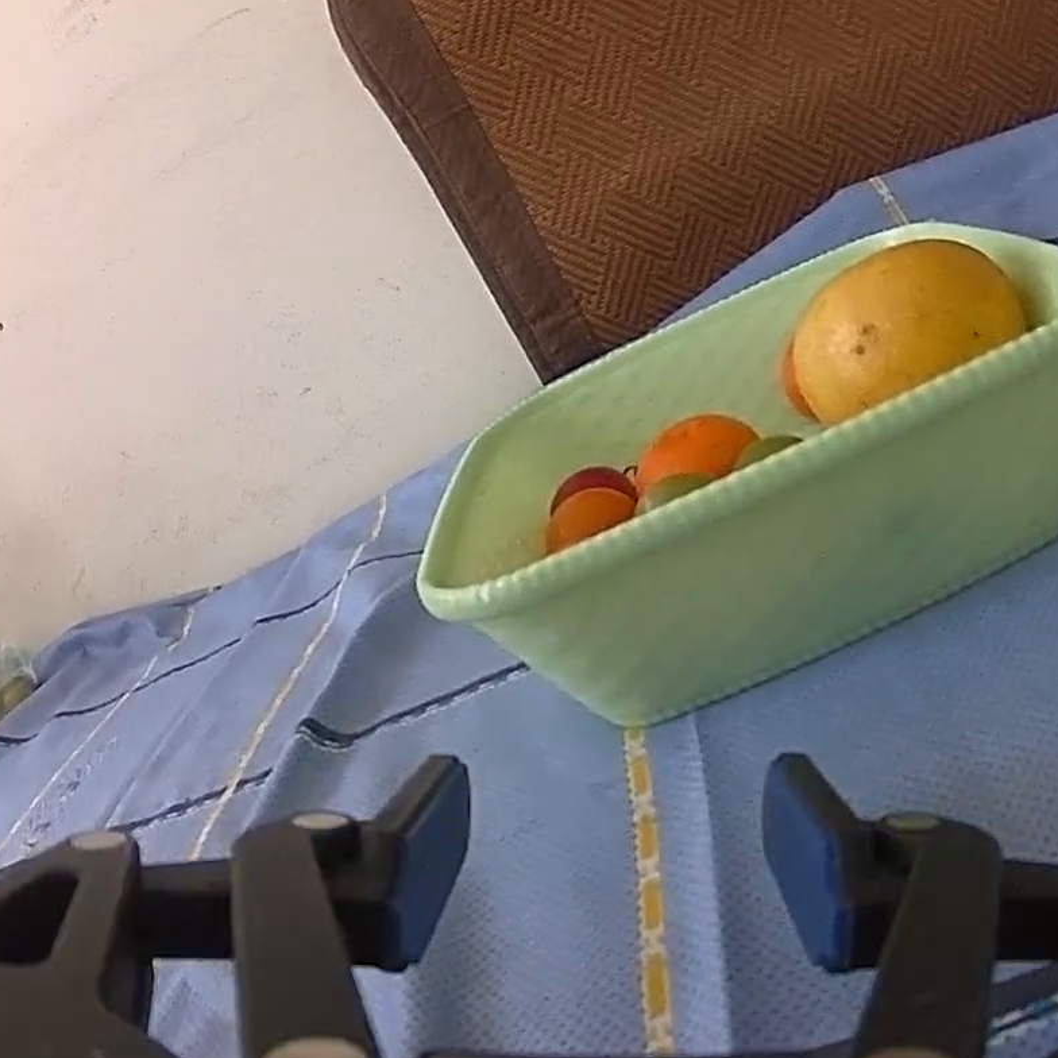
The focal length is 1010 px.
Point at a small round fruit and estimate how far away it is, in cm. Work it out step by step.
Pixel: (698, 444)
Edge pixels: (638, 462), (756, 434)
Span in the image = sqrt((756 - 638)**2 + (462 - 434)**2) = 121 px
Real span ~ 3.5 cm
Depth = focal length * real span / span in the image = 1010 * 3.5 / 121 = 29.2 cm
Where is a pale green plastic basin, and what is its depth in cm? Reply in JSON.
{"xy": [719, 590], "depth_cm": 20.7}
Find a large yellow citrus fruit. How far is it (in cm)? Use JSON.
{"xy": [915, 309], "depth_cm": 22.8}
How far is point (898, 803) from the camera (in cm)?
17.3
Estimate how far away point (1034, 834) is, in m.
0.150
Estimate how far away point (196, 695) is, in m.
0.421
